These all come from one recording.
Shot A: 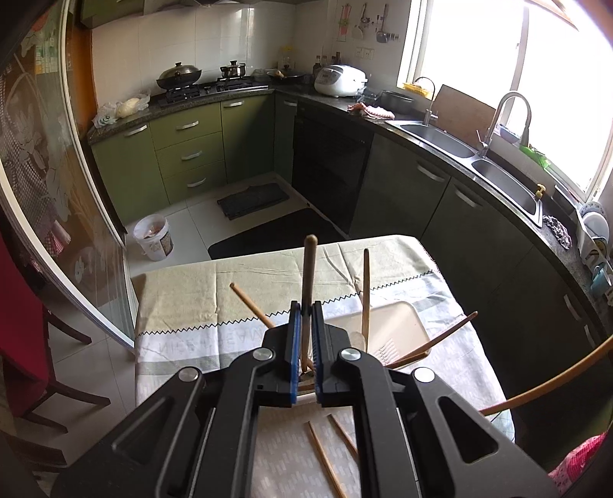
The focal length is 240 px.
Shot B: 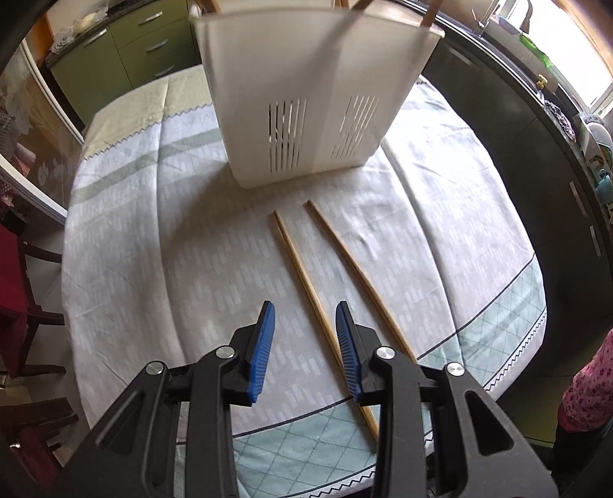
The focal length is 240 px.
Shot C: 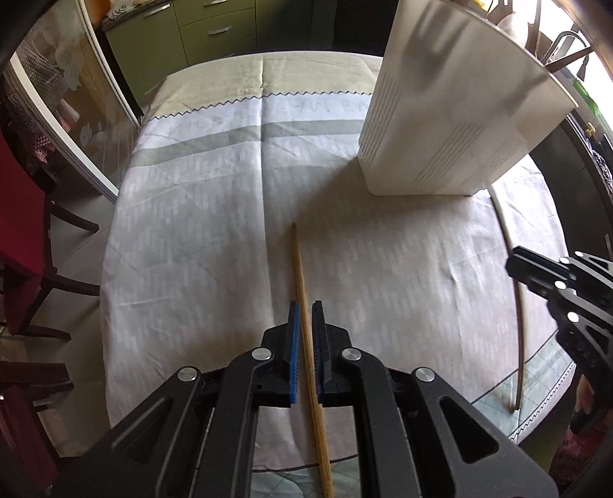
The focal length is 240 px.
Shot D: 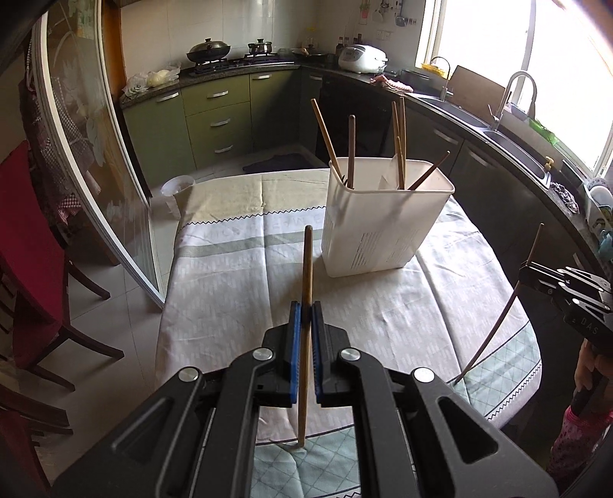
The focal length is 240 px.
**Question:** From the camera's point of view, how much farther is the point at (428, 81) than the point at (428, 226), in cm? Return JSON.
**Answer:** {"value_cm": 78.7}

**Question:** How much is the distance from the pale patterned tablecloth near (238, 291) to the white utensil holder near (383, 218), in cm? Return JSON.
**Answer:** {"value_cm": 20.9}

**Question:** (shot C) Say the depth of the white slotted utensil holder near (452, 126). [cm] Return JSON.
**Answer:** {"value_cm": 10.1}

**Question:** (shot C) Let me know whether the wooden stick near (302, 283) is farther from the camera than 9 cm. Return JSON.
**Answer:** {"value": true}

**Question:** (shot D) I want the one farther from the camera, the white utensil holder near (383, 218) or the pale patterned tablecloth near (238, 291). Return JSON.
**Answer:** {"value": "pale patterned tablecloth"}

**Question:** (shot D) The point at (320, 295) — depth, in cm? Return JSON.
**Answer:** {"value_cm": 31.5}

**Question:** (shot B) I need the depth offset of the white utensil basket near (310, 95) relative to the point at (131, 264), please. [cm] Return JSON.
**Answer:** {"value_cm": -5.6}

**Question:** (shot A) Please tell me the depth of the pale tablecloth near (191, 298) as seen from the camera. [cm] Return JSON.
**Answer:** {"value_cm": 37.1}

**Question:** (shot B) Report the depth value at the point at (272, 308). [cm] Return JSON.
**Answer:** {"value_cm": 11.8}

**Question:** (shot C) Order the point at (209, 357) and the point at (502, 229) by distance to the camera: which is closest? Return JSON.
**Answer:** {"value": "point at (209, 357)"}

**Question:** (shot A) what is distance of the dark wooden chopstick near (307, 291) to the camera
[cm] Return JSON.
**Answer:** {"value_cm": 12.0}

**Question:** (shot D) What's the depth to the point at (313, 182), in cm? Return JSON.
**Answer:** {"value_cm": 47.3}

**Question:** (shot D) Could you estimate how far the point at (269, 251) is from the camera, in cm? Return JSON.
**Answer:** {"value_cm": 35.5}

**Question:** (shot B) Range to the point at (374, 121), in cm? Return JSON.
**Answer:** {"value_cm": 15.6}

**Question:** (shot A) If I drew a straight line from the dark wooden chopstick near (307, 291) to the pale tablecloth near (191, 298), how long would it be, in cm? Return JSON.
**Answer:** {"value_cm": 32.5}

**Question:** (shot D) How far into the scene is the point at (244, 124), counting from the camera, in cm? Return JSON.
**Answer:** {"value_cm": 151.4}

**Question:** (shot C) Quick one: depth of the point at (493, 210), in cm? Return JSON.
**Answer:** {"value_cm": 19.3}

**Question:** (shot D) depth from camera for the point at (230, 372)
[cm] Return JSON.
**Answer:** {"value_cm": 6.8}

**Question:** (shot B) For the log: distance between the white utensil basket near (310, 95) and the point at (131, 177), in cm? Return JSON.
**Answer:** {"value_cm": 20.8}

